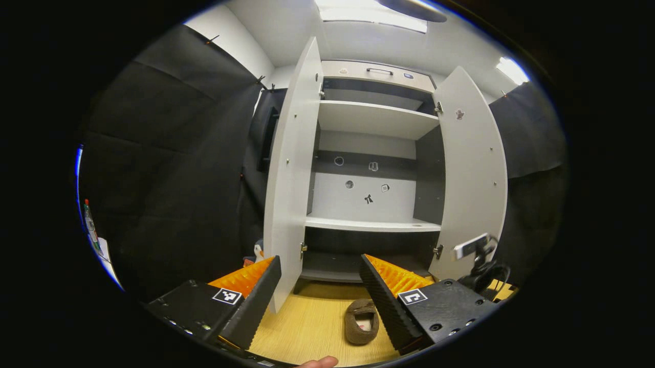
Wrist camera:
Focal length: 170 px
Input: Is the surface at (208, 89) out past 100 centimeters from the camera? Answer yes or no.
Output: no
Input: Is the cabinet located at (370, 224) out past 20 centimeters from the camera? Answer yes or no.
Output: yes
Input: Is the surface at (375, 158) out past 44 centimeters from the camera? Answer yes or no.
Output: yes
